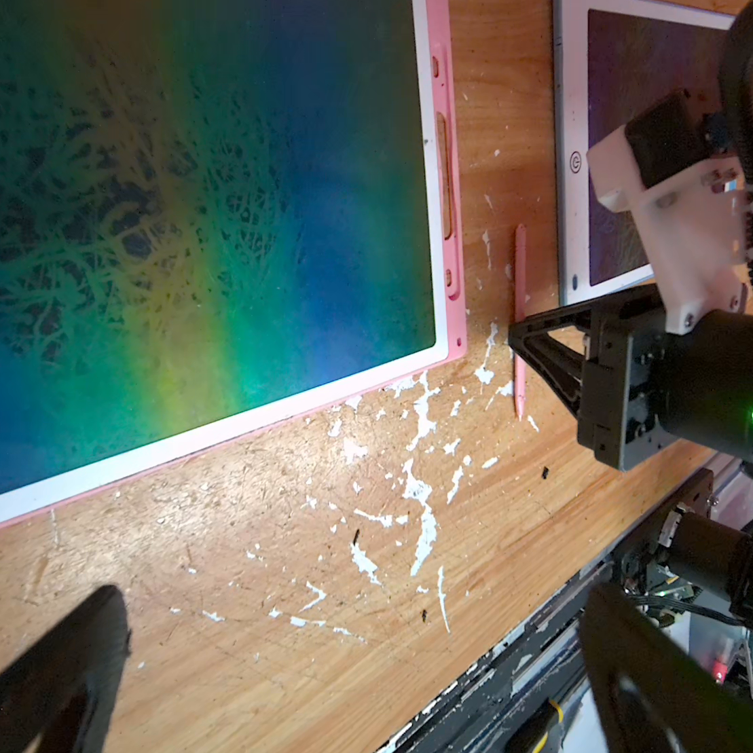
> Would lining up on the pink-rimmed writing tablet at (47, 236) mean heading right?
No.
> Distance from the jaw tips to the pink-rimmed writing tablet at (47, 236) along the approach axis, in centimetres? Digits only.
8.9
